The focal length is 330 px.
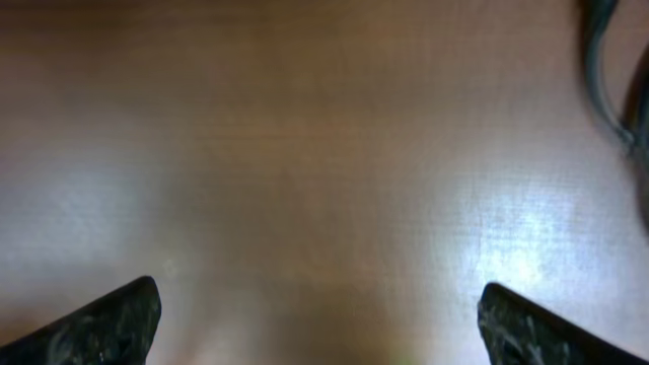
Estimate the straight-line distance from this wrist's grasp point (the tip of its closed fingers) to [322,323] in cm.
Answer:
18.1

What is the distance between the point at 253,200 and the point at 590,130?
0.204m

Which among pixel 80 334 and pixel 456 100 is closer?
pixel 80 334

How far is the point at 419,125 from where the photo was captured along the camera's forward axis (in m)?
0.190

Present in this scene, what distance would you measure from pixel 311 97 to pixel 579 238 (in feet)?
0.612

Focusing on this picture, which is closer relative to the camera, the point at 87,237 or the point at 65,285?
the point at 87,237

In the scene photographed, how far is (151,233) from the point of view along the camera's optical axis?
248 mm

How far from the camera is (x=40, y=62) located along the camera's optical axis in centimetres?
20.9

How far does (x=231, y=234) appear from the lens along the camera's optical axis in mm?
238

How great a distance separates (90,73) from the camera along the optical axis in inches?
8.13

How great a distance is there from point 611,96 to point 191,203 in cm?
25.9

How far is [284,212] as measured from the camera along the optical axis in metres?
0.225

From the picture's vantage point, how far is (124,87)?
0.207m

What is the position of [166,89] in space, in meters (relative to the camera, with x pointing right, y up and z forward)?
(-0.096, 0.057, 0.203)

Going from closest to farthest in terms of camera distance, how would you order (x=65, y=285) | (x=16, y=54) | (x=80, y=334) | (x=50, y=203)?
(x=80, y=334) → (x=16, y=54) → (x=50, y=203) → (x=65, y=285)

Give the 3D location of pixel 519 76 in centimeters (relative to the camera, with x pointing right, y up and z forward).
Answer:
(10.5, 5.6, 17.3)

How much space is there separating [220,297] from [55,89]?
18.7cm

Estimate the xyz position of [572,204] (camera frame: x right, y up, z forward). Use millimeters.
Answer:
(150, -14, 195)

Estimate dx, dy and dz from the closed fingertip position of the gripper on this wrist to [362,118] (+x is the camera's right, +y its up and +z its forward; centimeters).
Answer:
(2.4, 7.2, 9.9)

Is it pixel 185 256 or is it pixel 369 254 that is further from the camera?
pixel 185 256

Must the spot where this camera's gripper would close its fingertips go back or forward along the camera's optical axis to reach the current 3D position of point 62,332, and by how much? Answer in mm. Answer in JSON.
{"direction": "back", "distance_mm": 31}

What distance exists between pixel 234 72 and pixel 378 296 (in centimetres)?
18.2

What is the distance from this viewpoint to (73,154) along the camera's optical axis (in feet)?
0.759

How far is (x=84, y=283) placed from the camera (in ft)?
0.914

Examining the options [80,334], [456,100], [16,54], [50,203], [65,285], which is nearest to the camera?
[80,334]

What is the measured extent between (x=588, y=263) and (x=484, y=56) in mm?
149

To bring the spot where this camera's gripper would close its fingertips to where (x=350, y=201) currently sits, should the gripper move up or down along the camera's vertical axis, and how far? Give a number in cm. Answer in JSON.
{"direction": "up", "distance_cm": 2.2}
